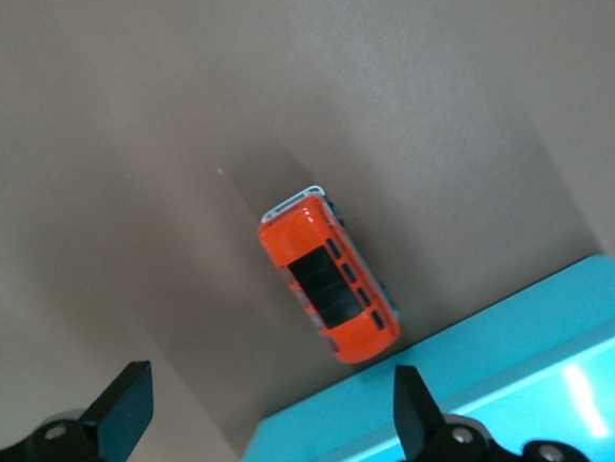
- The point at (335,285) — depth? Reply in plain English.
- Roughly 258 millimetres from the viewpoint.
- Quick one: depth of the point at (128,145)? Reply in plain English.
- Around 306 millimetres.
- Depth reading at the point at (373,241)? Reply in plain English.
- Around 302 millimetres.
